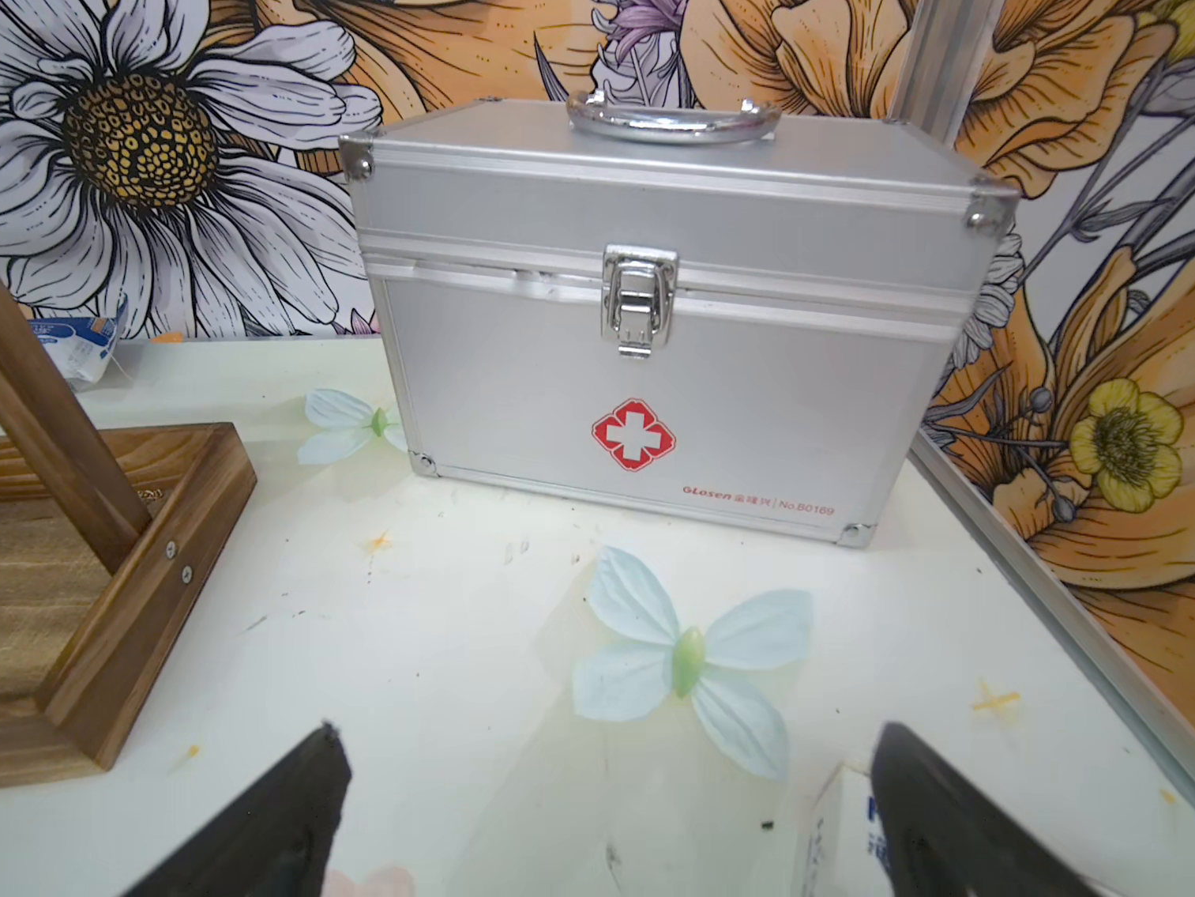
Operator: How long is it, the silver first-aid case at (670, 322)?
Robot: 25.0 centimetres
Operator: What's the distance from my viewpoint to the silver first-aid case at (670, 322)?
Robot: 22.6 centimetres
